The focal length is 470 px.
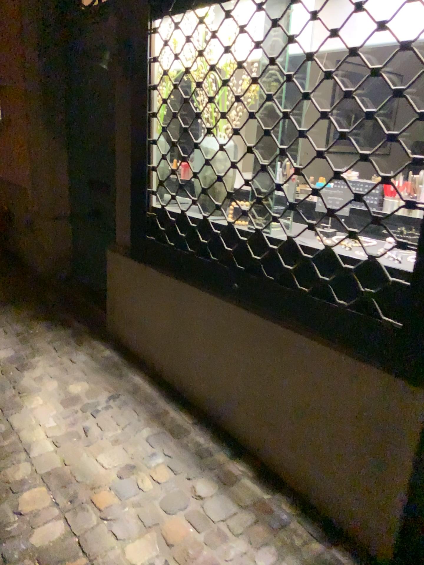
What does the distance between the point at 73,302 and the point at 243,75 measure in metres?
1.96

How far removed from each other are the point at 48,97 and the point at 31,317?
156 cm

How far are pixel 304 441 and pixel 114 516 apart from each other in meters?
0.73

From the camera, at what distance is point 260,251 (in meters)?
1.85

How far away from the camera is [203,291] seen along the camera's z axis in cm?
212

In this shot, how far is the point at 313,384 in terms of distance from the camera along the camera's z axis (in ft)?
5.51

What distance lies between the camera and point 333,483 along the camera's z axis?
1658mm

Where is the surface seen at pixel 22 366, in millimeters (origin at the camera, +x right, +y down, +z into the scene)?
(-994, 474, 2463)

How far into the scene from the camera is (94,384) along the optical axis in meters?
2.36

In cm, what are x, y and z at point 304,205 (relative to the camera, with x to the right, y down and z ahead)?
(32, -25, 162)

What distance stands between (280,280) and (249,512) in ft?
2.78

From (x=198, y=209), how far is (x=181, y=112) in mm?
455

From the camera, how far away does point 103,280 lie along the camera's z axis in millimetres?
3270

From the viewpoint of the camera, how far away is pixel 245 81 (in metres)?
1.99

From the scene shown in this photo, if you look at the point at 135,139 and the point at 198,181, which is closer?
the point at 198,181

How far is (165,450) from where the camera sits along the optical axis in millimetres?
1952

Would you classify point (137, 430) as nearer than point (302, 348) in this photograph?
No

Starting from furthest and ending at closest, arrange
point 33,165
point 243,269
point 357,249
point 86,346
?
point 33,165 → point 86,346 → point 243,269 → point 357,249

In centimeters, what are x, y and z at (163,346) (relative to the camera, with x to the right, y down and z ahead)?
(-25, 36, 243)

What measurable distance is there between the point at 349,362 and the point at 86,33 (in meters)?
2.75

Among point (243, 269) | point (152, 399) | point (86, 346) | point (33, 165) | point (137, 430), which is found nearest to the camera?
point (243, 269)

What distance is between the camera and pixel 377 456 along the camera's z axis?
1503 mm

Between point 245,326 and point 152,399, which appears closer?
point 245,326
